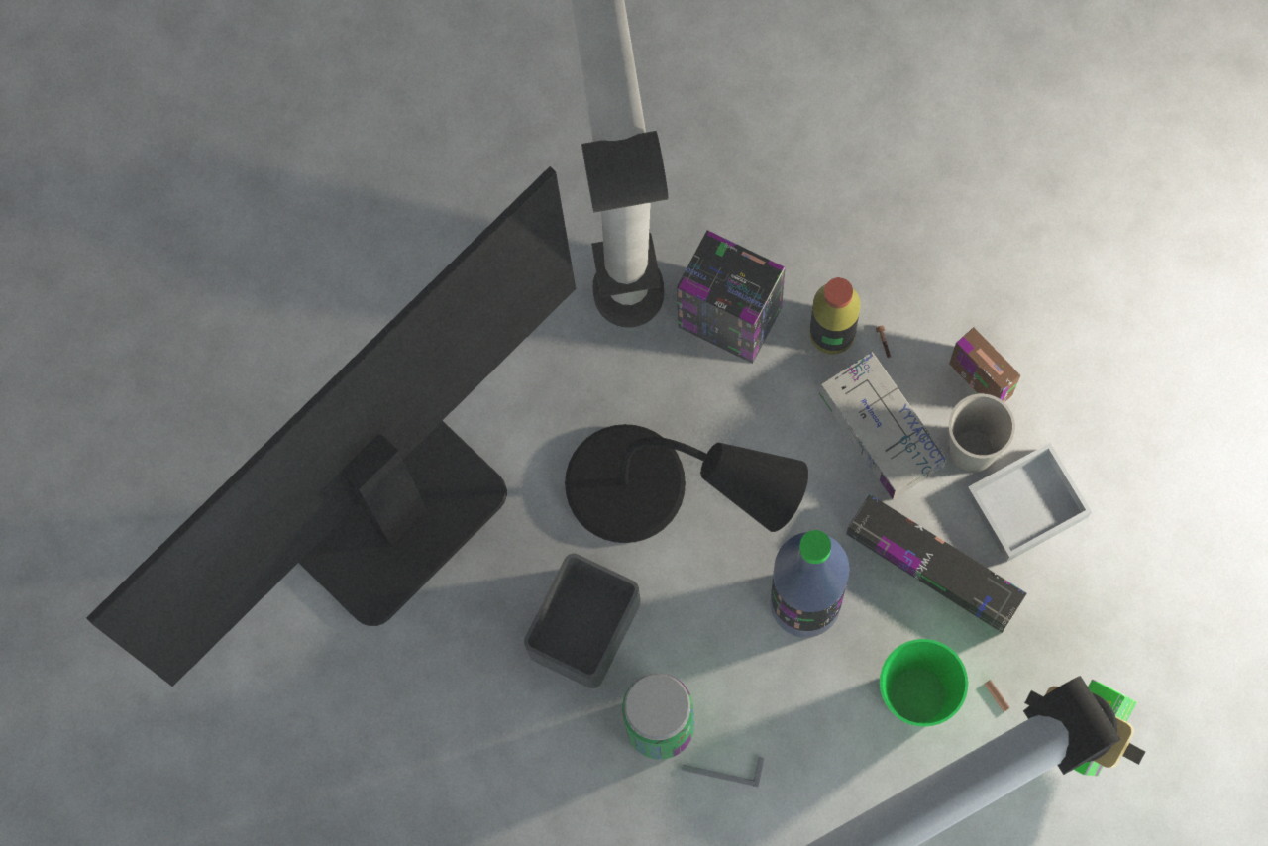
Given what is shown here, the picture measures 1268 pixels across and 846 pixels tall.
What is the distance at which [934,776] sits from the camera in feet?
7.540

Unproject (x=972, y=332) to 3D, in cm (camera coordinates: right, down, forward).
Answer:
(36.1, -9.7, 283.9)

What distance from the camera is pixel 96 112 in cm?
302.3

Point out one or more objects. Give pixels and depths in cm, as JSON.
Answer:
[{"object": "bottle", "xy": [808, 583], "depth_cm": 263.8}, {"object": "cup", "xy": [980, 431], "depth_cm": 289.2}]

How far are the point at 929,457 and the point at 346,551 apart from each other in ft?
2.091

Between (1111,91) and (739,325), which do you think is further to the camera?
(1111,91)

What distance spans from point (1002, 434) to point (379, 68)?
82.0 centimetres

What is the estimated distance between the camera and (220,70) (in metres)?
3.031

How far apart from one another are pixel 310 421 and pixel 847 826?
61.2 cm

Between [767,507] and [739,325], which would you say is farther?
[739,325]

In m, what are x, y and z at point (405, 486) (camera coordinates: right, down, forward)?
(-0.236, 0.066, 2.744)

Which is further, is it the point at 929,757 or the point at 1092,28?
the point at 1092,28

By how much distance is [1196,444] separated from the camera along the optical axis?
9.474ft

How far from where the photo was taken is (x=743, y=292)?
279.0 cm

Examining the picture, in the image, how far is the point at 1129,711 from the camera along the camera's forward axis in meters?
2.727

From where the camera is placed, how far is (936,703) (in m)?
2.821

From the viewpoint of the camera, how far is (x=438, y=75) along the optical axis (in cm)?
302.1

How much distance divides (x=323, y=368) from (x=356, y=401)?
455mm
